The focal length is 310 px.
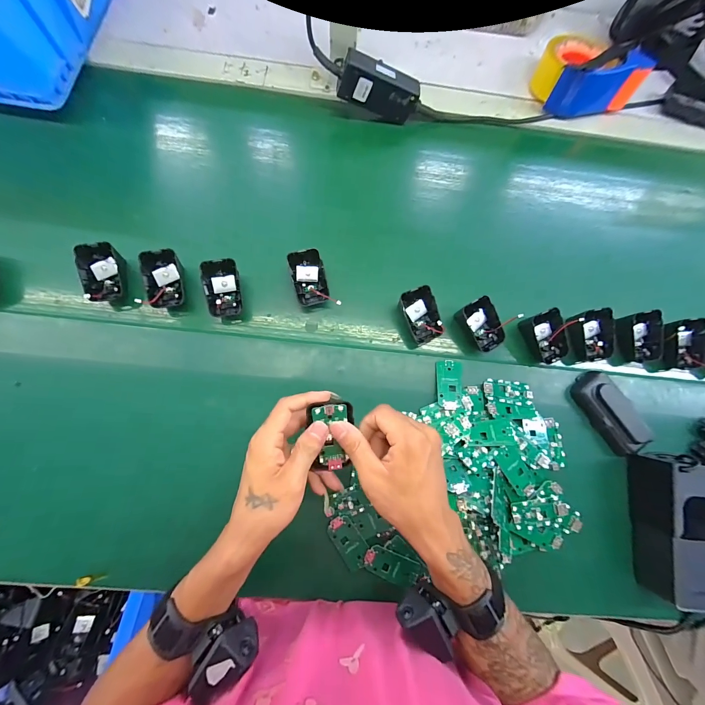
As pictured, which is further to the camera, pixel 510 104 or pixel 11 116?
pixel 11 116

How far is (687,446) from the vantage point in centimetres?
41.4

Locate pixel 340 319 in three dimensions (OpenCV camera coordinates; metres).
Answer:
(-0.031, -0.086, 0.801)

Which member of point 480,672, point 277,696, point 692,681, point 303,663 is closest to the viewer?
point 277,696

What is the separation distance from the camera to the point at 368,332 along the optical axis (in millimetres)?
417

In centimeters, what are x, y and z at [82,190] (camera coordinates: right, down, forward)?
(-57.3, -34.4, 65.4)

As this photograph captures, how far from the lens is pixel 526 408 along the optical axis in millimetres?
395

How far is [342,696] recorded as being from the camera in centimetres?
21.9

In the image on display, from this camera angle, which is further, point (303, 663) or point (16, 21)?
point (16, 21)

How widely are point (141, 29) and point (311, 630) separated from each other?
87.8 centimetres

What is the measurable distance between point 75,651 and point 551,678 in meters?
0.654

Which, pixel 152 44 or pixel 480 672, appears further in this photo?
pixel 152 44

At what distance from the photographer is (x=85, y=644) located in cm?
47.7

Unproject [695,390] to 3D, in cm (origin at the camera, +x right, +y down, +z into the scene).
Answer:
(47.5, 5.2, 42.8)

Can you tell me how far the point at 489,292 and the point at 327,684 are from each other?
63.7 cm

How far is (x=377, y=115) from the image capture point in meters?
0.482

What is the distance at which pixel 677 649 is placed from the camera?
1.893 feet

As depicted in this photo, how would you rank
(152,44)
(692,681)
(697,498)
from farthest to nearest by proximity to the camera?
(692,681)
(152,44)
(697,498)

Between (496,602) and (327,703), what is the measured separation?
0.514ft

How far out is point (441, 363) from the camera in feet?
1.322

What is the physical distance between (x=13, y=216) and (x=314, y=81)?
2.080 ft

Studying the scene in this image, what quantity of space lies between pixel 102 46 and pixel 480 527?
34.69 inches

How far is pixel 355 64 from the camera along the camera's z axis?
0.414 m
